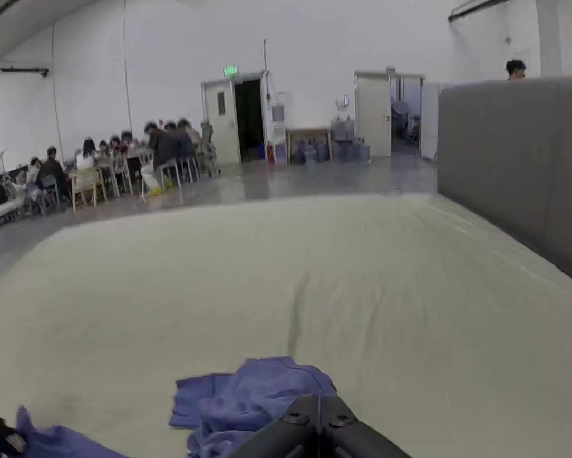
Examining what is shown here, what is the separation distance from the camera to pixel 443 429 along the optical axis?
0.850ft

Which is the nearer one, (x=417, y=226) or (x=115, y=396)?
(x=115, y=396)

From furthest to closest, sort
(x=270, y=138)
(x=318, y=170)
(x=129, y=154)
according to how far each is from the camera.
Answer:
(x=270, y=138), (x=318, y=170), (x=129, y=154)

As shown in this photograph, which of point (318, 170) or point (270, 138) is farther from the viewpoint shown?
point (270, 138)

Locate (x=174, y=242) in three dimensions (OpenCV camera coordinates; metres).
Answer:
(-0.366, 0.037, 0.945)

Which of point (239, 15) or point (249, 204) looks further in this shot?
point (239, 15)

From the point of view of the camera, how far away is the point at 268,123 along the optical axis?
22.274ft

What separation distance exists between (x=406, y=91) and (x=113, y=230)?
7.781m

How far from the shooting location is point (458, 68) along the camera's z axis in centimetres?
617.0

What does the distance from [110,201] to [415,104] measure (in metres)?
7.438

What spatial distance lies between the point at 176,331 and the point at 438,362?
0.441 meters

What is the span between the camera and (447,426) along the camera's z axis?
0.863ft

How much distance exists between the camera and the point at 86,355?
17.45 inches

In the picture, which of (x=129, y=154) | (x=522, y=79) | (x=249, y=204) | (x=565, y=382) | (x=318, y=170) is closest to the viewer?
(x=565, y=382)

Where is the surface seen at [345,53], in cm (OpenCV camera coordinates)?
(127.6, -418.7, 631.0)

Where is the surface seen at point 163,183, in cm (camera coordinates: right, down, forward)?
(-207.8, -80.4, 484.9)

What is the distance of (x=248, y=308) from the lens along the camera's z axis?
21.67 inches

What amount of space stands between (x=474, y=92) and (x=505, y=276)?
71.9cm

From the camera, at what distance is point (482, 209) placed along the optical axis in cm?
93.7

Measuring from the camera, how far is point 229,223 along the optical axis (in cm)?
106.4

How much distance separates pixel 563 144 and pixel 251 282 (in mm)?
838

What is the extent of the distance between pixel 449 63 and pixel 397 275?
315.04 inches

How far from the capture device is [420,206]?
111.4cm
